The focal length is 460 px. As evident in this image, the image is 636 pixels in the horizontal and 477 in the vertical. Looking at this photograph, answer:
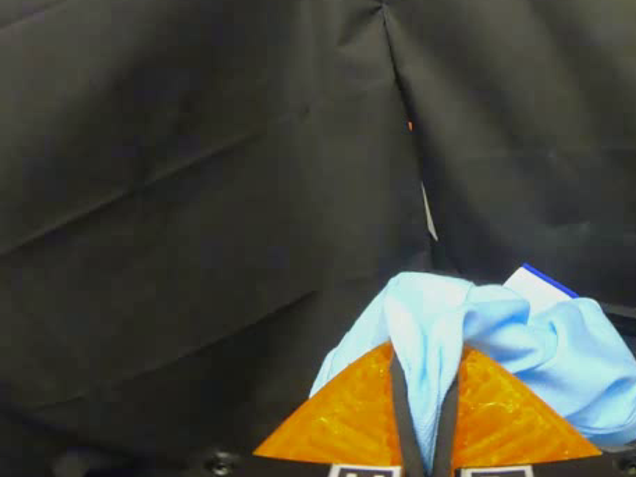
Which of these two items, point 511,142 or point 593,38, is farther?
point 511,142

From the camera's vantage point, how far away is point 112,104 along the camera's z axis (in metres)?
0.615

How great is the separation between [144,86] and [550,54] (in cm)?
67.1

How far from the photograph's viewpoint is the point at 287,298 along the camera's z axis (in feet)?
2.800

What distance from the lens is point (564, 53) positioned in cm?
61.9

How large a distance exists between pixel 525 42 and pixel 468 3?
0.132 m

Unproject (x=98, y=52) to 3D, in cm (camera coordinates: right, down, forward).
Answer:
(-35.0, -28.9, 57.5)

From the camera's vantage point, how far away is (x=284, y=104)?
741 mm

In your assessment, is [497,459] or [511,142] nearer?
[497,459]

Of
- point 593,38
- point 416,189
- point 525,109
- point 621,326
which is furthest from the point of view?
point 416,189

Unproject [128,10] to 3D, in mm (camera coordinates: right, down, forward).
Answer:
(-316, -368, 574)

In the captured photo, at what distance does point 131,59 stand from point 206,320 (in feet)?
1.661

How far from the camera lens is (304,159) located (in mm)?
785

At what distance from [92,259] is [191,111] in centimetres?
31.3

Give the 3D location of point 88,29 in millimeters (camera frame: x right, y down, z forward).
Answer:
(-371, -324, 557)

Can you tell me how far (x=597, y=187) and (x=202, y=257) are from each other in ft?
2.304

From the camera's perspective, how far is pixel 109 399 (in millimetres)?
747

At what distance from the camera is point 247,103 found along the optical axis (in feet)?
2.345

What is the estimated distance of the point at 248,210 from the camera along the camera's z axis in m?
0.772

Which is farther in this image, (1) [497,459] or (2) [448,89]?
(2) [448,89]

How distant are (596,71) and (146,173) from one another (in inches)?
29.78

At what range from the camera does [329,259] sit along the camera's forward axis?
2.827ft

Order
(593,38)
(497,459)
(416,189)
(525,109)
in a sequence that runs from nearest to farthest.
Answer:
(497,459), (593,38), (525,109), (416,189)
